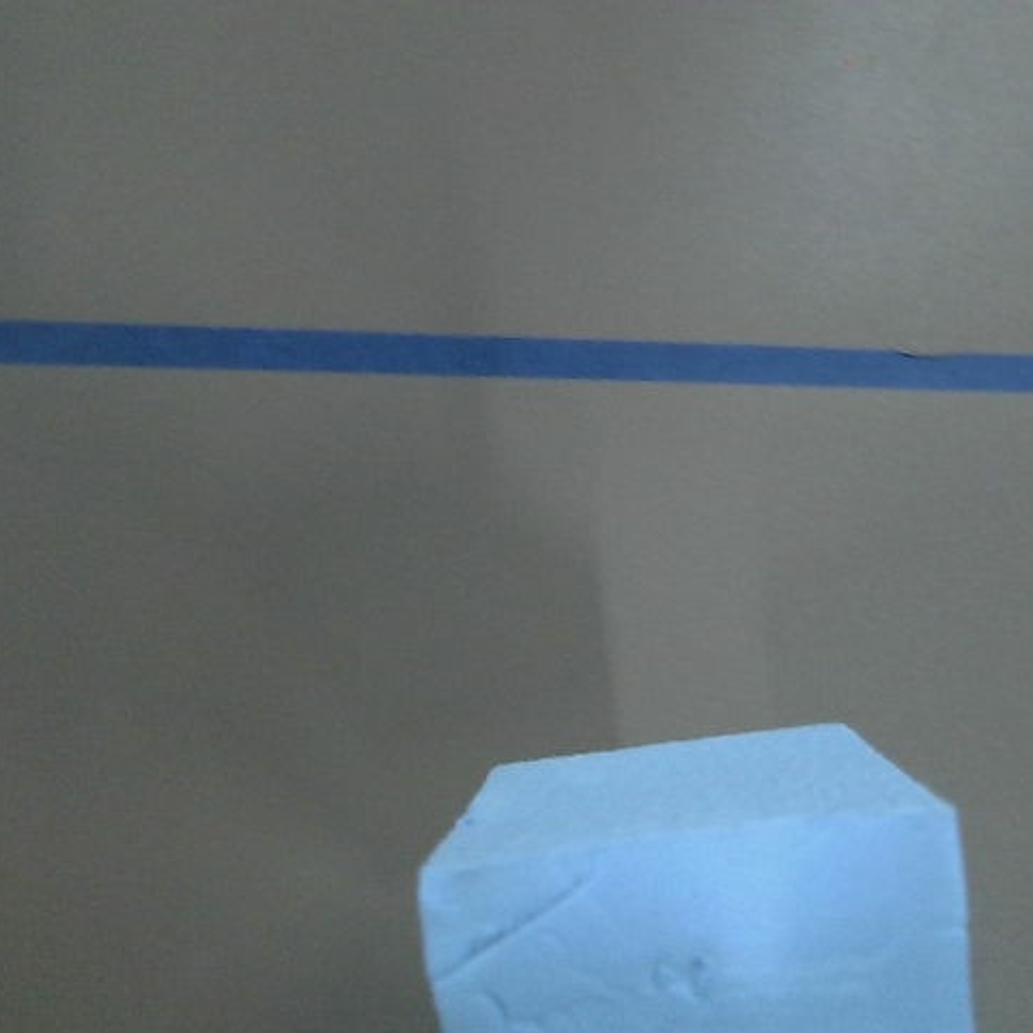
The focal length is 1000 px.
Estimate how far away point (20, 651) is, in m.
0.225
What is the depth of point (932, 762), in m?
0.247
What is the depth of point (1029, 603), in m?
0.254
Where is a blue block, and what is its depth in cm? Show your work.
Pixel: (762, 881)
Endpoints: (420, 879), (963, 879)
Size in pixels = 963 - 420 = 543 px
Real size ≈ 6.9 cm
Depth = focal length * real size / size in pixels = 1000 * 6.9 / 543 = 12.7 cm
